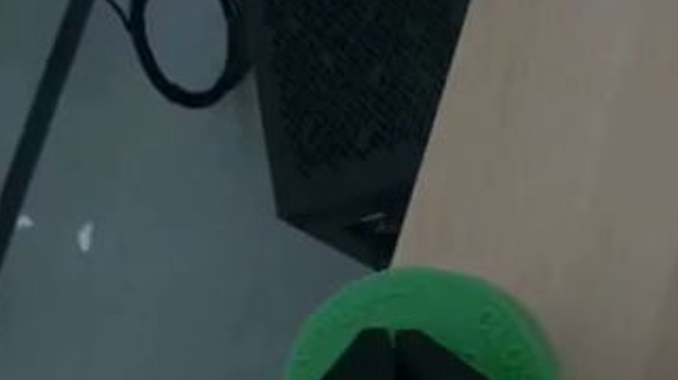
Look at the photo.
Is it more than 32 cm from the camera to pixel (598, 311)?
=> no
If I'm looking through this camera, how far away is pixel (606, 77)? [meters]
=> ~0.197 m
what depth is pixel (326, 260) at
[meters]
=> ~1.196 m
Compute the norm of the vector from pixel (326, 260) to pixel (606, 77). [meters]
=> ~1.015 m
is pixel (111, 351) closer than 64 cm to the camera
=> no
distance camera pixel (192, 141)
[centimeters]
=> ~134.8 cm
